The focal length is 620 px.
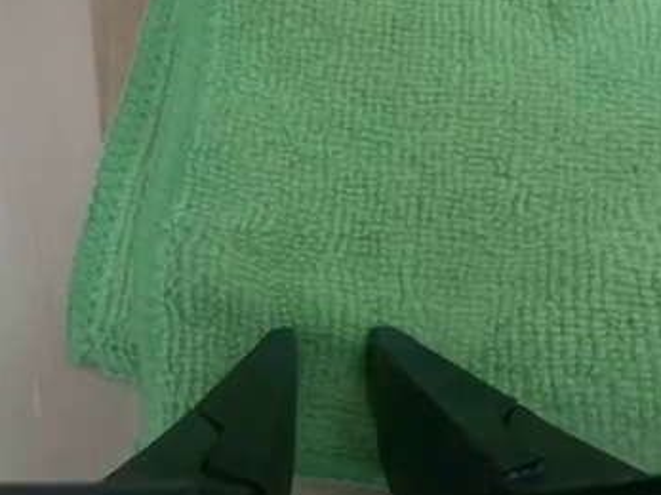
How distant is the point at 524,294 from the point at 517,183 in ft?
0.07

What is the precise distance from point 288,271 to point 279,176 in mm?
18

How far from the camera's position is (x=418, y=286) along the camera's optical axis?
11.3 centimetres

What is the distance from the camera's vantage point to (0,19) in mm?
125

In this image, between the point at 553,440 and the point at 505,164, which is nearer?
the point at 553,440

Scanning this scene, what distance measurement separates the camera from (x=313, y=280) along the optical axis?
0.11 m

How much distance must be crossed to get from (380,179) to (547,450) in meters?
0.06

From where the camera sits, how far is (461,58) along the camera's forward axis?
0.12 m

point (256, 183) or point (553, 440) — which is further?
point (256, 183)

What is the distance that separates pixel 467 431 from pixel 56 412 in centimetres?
7.4

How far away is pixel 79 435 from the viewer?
106 millimetres

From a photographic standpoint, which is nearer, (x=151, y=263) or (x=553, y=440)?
(x=553, y=440)

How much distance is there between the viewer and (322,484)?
106 millimetres

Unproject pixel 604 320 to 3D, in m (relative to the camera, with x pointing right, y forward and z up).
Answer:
(0.048, 0.113, -0.013)

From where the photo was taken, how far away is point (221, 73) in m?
0.12

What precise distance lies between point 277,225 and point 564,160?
0.06 m

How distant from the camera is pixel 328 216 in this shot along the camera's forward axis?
115mm

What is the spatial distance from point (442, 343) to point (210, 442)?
5.6 centimetres

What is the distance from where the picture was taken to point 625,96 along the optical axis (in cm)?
12.5

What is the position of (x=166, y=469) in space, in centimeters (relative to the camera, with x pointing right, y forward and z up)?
(-1.6, 5.9, -2.2)

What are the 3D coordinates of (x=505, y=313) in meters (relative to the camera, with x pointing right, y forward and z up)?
(0.031, 0.113, -0.012)
